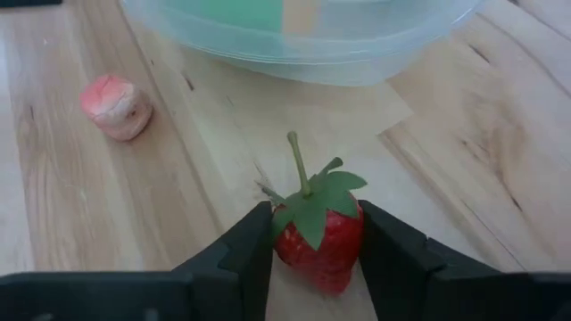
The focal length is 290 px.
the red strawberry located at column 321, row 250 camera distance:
3.4 in
